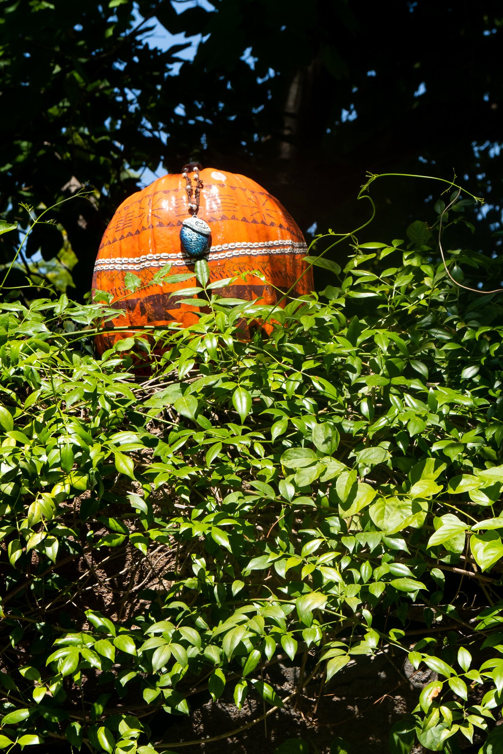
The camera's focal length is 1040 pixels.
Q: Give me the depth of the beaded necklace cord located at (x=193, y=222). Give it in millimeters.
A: 1715 mm
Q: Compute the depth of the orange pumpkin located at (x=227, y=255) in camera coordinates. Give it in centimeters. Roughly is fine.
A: 173 cm
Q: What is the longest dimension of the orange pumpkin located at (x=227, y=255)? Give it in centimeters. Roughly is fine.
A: 35 cm
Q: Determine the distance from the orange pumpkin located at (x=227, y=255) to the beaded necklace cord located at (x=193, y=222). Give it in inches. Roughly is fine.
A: 3 in
